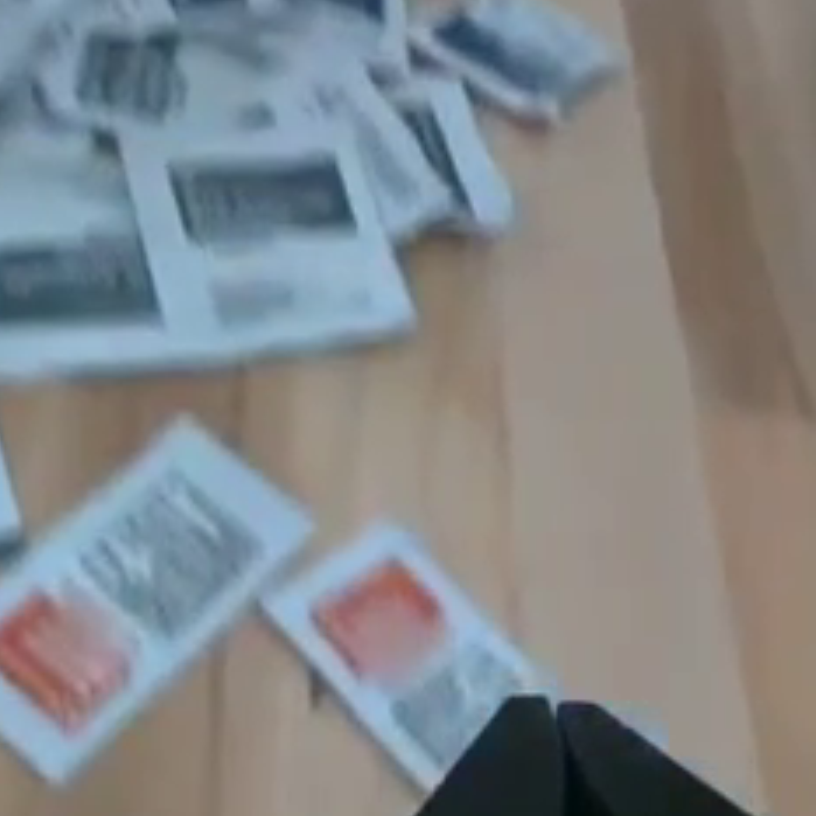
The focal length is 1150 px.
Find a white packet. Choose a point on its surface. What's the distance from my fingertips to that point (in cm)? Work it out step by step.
Where the fingertips would meet: pixel (558, 740), depth: about 10.9 cm
White packet: pixel (89, 628), depth: about 19.0 cm
Forward = object depth - fingertip depth = 19.0 - 10.9 = 8.1 cm
Right of the fingertips: about -7.0 cm
Down from the fingertips: about -0.5 cm
Distance = sqrt(forward^2 + right^2 + down^2) = sqrt(8.1^2 + (-7.0)^2 + (-0.5)^2) = 10.7 cm
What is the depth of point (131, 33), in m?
0.27
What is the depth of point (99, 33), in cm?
26.3
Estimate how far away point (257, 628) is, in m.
0.20
